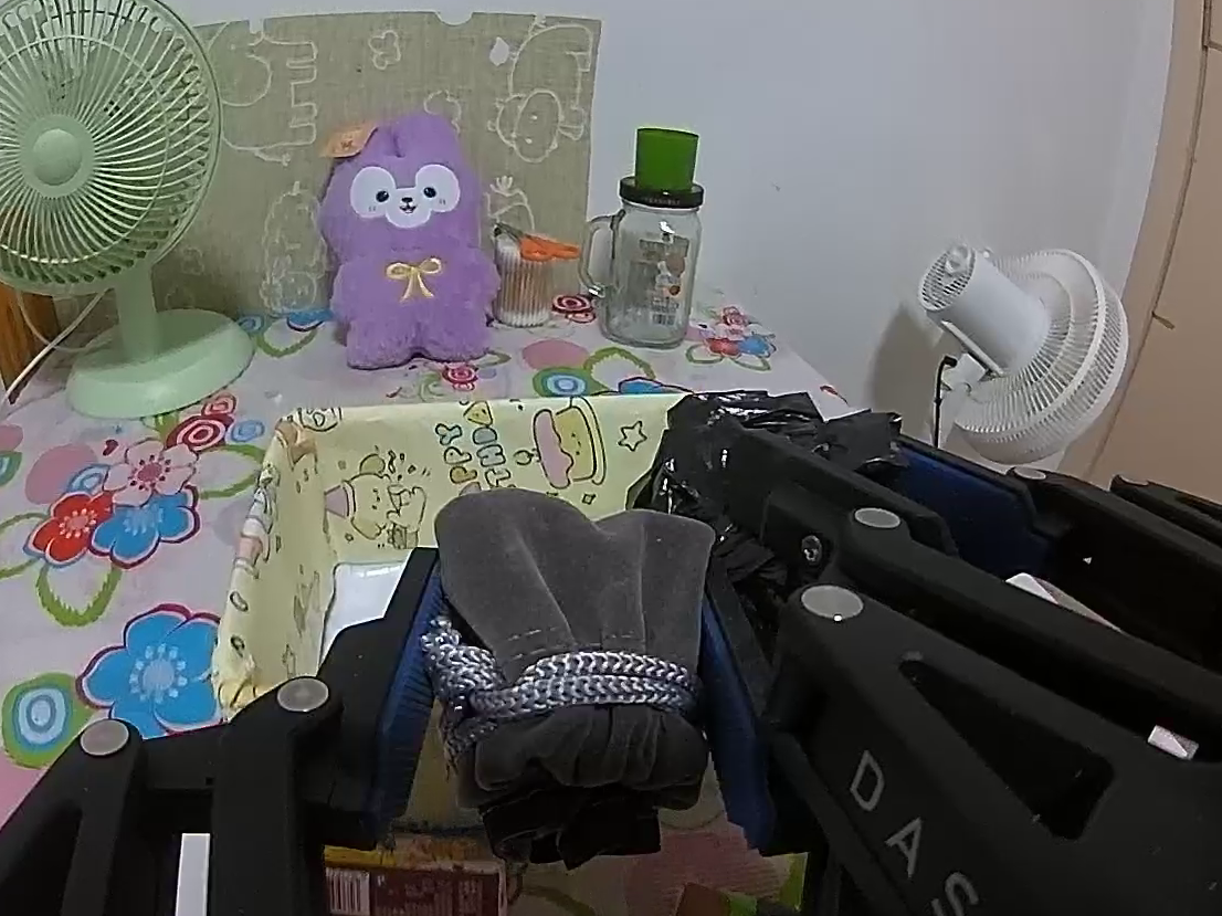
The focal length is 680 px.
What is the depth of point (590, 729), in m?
0.082
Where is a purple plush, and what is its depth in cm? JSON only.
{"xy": [417, 282], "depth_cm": 51.8}
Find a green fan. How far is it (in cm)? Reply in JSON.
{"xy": [72, 117], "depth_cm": 30.3}
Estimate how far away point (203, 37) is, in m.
0.483
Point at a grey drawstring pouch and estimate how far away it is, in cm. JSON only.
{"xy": [539, 580], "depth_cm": 9.9}
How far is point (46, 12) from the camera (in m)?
0.271
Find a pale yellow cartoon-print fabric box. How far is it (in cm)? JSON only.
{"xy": [355, 486], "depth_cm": 30.2}
